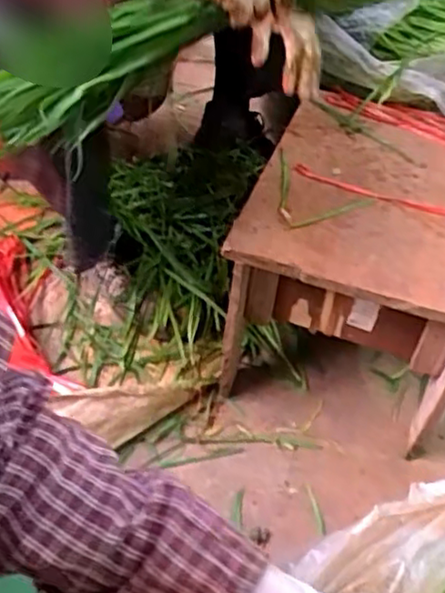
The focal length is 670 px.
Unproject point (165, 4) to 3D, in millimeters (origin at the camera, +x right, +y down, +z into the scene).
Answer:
(-53, -268, 596)

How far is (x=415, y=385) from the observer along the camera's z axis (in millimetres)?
975

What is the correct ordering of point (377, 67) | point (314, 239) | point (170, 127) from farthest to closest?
1. point (170, 127)
2. point (377, 67)
3. point (314, 239)

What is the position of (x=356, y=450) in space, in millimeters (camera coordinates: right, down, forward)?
(180, 205, 907)

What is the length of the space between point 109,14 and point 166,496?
43.7 centimetres

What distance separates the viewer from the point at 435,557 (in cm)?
48.5

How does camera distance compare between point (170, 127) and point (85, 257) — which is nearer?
point (85, 257)

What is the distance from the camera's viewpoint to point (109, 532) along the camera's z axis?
0.38 m

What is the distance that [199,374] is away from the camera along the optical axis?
0.94 metres

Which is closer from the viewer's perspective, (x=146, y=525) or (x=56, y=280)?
(x=146, y=525)

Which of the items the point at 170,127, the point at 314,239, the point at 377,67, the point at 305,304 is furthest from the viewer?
the point at 170,127

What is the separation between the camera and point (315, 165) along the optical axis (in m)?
0.90

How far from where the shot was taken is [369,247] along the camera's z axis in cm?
78.9

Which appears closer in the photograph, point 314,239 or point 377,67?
point 314,239

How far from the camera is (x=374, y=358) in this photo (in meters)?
0.99

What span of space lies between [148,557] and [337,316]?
0.51 meters

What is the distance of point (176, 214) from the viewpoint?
1.04 m

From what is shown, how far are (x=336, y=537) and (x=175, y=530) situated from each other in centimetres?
17.1

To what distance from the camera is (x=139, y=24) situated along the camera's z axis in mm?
602

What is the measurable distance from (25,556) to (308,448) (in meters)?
0.56

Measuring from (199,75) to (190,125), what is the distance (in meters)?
0.35

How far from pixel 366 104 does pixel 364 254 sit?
36.3cm

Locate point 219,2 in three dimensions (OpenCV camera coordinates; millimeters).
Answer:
(-3, -271, 595)
